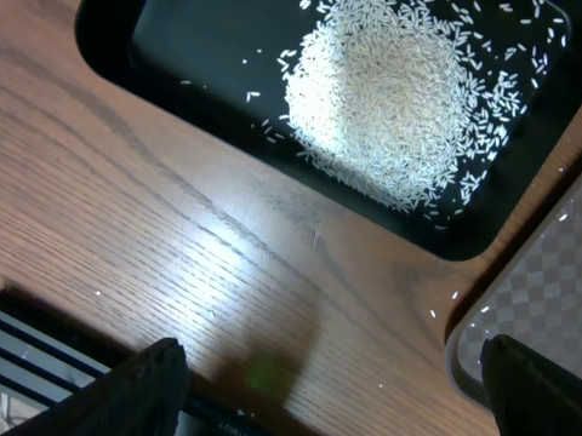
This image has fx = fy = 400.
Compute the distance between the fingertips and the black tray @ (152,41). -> Approx. 0.240 m
